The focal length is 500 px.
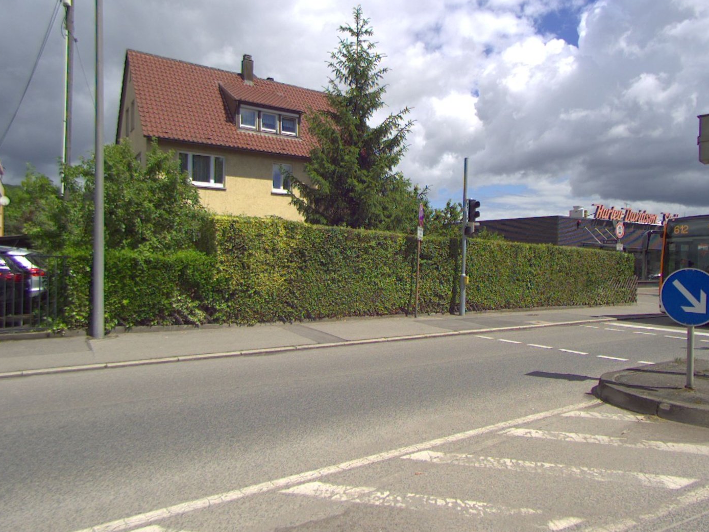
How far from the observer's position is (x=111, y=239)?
1111cm

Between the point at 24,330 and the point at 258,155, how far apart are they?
55.9ft

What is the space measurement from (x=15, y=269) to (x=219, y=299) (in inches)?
144

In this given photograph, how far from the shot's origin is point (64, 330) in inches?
345

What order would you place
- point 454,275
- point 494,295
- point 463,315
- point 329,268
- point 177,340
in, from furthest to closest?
point 494,295 → point 454,275 → point 463,315 → point 329,268 → point 177,340

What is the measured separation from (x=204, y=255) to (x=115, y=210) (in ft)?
6.03

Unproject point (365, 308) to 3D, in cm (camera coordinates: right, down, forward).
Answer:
(27, 102, 1246)

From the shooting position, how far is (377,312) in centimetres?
1268

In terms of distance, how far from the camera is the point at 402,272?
13.0 metres

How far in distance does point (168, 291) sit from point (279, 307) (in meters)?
2.41

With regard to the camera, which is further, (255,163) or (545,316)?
(255,163)

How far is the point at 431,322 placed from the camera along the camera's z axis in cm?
1175

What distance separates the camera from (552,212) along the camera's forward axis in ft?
100

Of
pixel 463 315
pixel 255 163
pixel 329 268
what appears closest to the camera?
pixel 329 268

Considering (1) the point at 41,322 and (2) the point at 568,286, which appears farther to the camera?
(2) the point at 568,286

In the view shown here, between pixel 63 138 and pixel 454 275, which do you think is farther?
pixel 454 275

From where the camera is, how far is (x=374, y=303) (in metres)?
12.6

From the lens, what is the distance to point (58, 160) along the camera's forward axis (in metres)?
9.43

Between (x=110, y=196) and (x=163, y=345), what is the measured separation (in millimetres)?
3286

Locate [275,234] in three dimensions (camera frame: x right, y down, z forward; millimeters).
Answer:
(-1698, -667, 10873)

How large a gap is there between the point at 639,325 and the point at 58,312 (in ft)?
41.8

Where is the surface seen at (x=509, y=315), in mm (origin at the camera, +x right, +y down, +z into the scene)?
(4183, 1281, 13549)

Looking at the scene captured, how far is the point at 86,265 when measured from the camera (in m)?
8.96
